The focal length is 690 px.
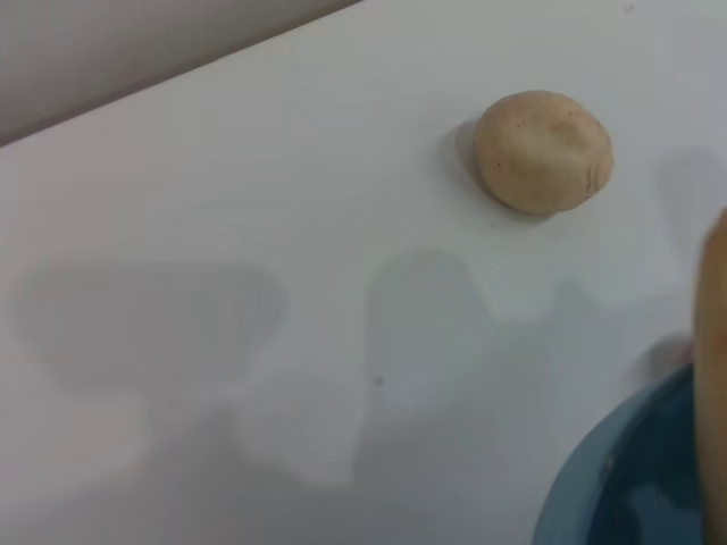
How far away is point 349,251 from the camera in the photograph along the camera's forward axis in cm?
31.2

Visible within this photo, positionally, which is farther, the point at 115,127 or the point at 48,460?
the point at 115,127

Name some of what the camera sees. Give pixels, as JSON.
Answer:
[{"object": "bread", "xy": [716, 341]}]

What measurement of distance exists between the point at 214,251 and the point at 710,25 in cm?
34.0

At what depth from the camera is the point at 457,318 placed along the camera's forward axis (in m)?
0.308

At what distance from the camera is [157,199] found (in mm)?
306

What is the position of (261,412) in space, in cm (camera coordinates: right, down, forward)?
(-3.7, 5.4, 27.4)

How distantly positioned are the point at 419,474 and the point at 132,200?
0.168m

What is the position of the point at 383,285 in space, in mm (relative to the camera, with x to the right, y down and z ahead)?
(12, 5, 308)

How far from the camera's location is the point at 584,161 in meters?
0.308

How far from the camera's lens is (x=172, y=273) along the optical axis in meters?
0.292

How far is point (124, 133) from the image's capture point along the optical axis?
316 millimetres

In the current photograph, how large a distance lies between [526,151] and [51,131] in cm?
21.2

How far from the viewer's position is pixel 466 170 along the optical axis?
34.5cm

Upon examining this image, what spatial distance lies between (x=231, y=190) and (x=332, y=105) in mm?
72

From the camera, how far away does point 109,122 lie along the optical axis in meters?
0.318

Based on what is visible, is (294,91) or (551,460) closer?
(551,460)

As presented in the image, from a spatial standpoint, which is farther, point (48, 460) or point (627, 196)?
point (627, 196)
